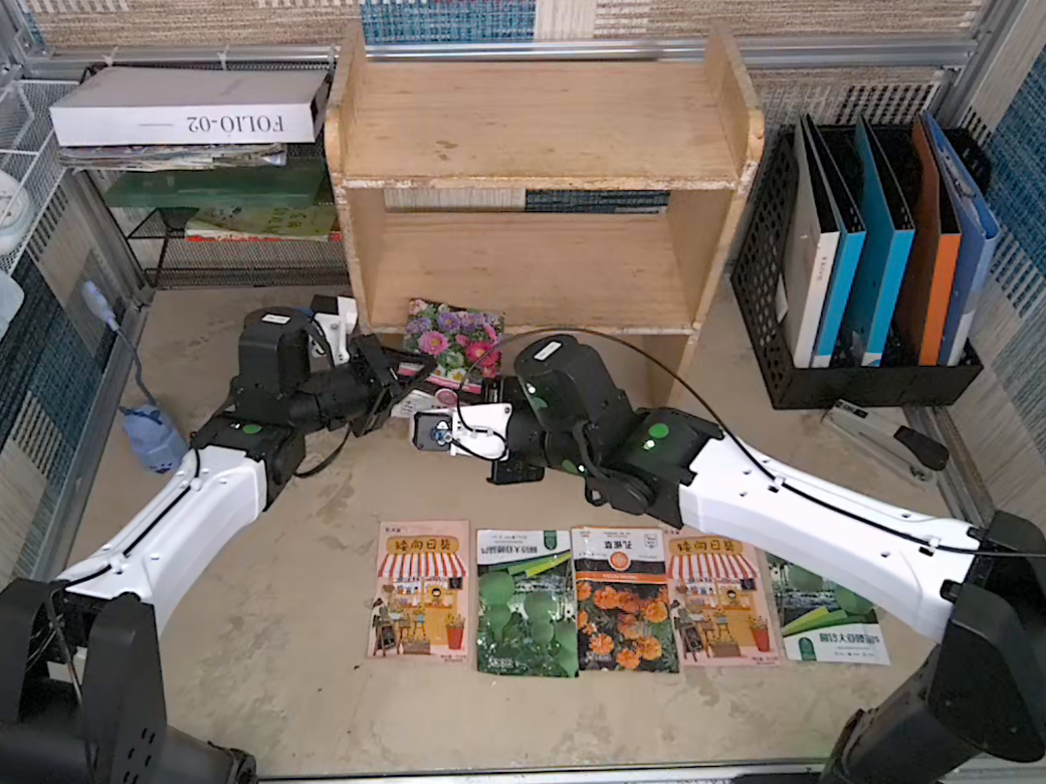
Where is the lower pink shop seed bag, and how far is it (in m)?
(420, 605), 0.893 m
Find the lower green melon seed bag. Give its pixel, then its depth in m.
(528, 626), 0.874 m
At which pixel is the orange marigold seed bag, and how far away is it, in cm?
(624, 620), 87.6 cm
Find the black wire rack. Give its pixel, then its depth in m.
(262, 212), 1.039 m
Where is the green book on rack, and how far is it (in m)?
(225, 198), 0.953 m
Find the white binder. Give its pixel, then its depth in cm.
(812, 258), 86.6 cm
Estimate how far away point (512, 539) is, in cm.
94.4
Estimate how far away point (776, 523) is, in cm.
51.2
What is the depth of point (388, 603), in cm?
89.4
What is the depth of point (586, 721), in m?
0.81
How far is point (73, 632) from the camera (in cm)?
47.0
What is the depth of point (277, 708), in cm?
82.6
